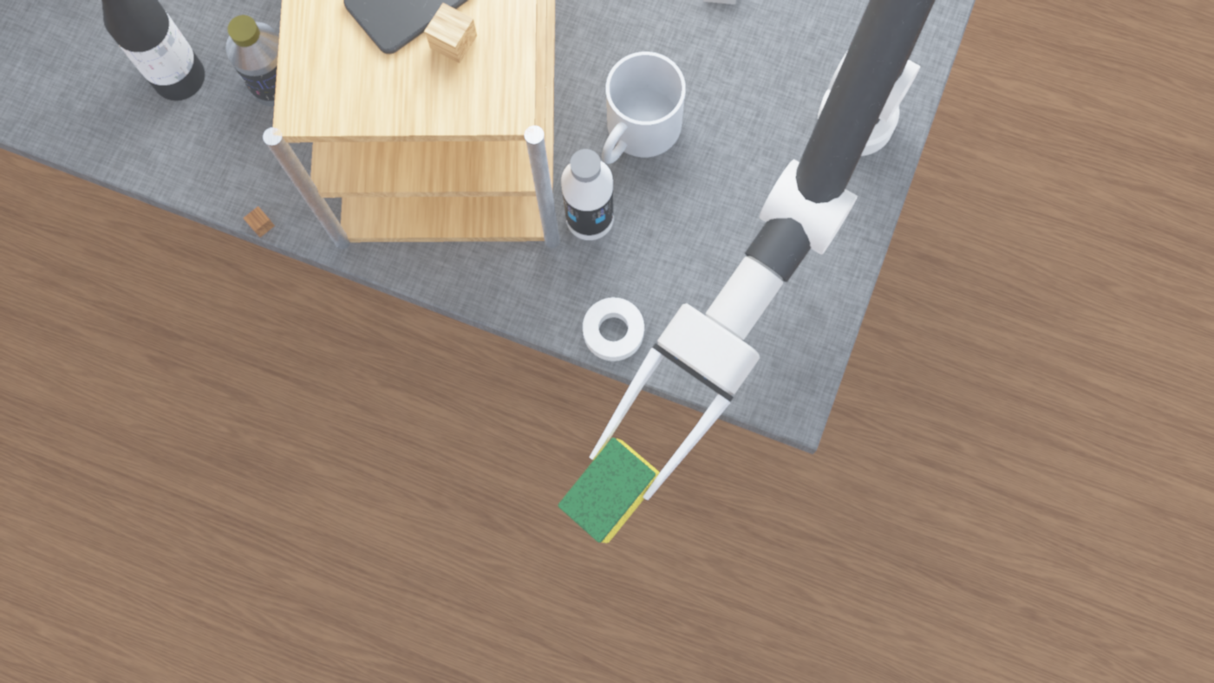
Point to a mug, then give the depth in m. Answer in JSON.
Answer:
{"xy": [643, 100], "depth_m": 1.408}

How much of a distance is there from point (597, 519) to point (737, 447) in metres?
0.917

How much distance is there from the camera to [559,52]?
142.9cm

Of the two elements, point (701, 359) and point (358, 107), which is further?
point (701, 359)

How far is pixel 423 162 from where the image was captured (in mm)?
1238

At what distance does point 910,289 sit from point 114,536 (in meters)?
1.383

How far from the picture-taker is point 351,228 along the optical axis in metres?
1.365

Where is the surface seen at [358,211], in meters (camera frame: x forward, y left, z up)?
(1.370, 0.269, 0.140)

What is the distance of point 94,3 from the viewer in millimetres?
1452

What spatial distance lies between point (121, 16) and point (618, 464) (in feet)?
2.182

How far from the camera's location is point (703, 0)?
1440 millimetres

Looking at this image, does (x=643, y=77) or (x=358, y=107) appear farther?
(x=643, y=77)

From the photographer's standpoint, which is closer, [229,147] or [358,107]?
[358,107]

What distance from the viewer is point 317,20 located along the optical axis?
3.706ft

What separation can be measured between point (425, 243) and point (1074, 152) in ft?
4.357

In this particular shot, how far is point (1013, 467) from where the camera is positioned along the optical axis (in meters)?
2.067

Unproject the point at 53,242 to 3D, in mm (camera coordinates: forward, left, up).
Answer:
(2189, 959, 172)

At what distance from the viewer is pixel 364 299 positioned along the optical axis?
215.5 cm

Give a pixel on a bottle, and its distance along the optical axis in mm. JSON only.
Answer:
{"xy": [254, 56], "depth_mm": 1321}
